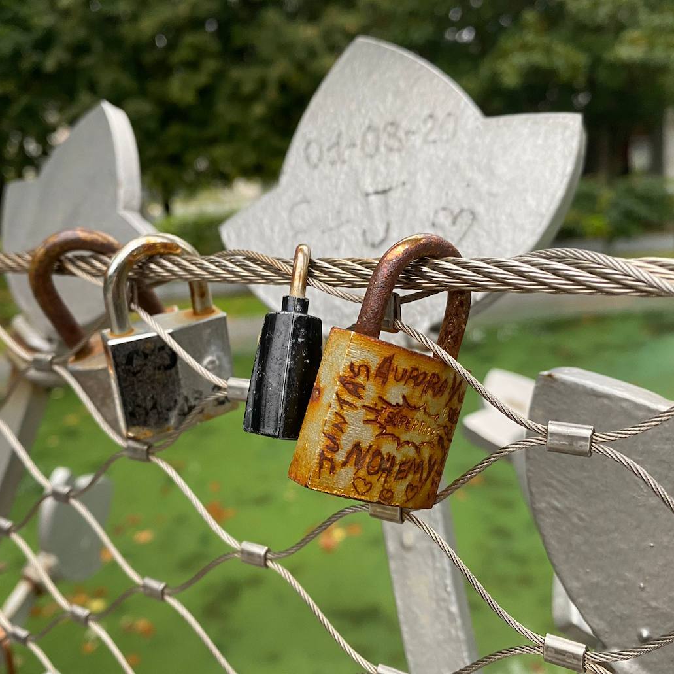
Measure longest side of the padlock located at (383, 399). I need it in inches.
approximately 2.8 inches
Does the padlock located at (383, 399) fit in 3 inches of space side to side? Return a boolean.
true
What's the depth of the black padlock located at (286, 362) in this frame (inches)?
approximately 9.8 inches
Estimate the distance from the camera to the padlock located at (383, 399). I need it in inches.
approximately 9.4 inches
Can you estimate how long the black padlock located at (286, 362) is (inches)?
approximately 2.0 inches
